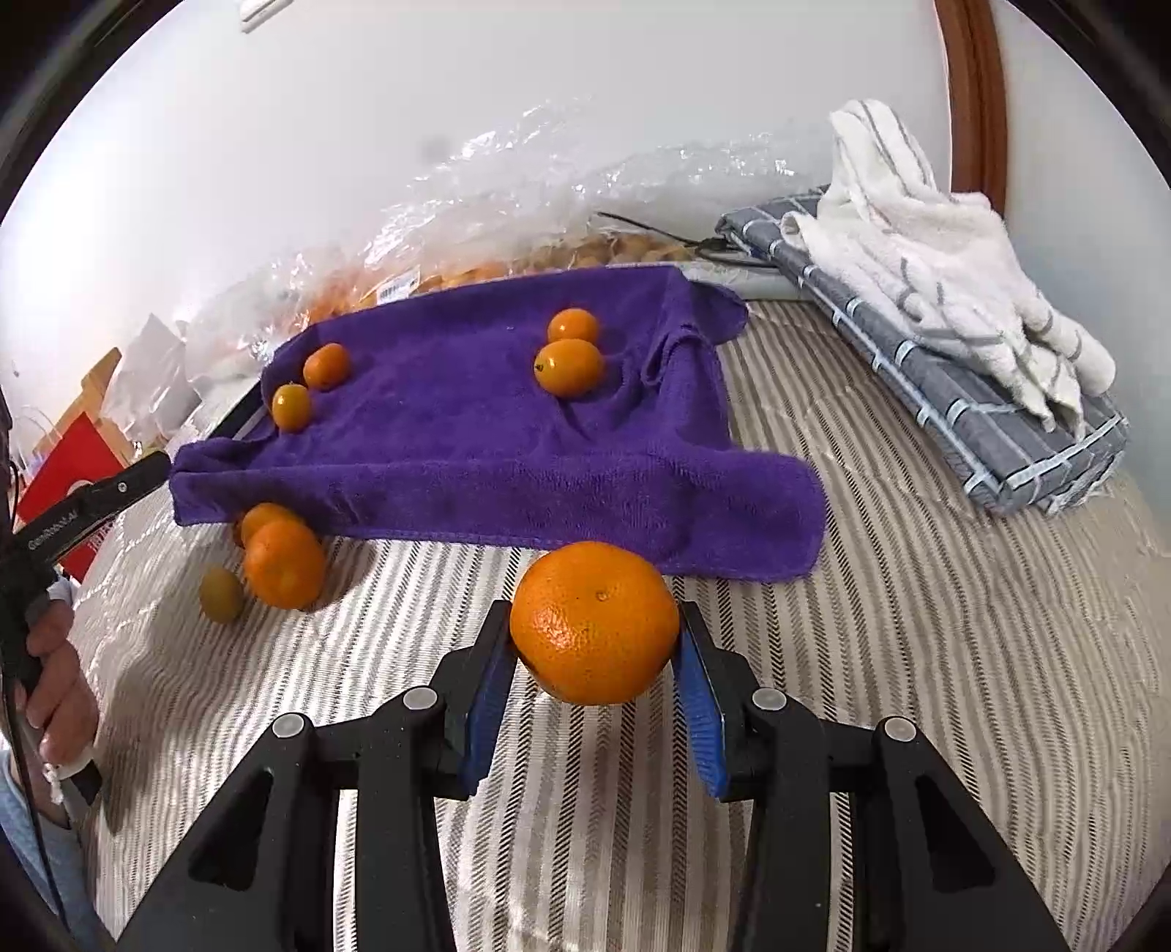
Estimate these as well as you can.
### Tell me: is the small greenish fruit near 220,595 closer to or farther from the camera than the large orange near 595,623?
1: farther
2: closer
1

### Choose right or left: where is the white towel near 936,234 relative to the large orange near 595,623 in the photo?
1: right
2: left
1

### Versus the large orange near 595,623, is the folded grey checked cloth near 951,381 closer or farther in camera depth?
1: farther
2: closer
1

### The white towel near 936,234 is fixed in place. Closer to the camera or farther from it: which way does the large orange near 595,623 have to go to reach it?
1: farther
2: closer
1

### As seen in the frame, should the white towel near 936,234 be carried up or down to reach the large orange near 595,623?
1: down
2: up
1

